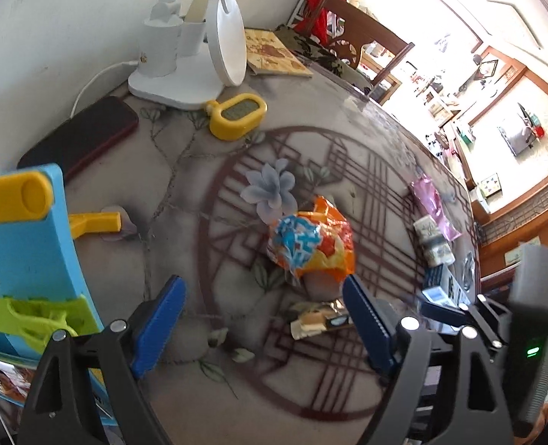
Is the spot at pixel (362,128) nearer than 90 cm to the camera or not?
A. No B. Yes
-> B.
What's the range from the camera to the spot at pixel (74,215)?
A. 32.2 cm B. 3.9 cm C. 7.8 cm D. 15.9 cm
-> D.
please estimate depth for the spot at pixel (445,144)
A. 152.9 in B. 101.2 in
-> B.
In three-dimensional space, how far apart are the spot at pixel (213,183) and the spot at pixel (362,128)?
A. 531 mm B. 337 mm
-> B.
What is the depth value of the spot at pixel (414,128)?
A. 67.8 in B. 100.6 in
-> B.
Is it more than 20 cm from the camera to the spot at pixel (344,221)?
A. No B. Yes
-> B.
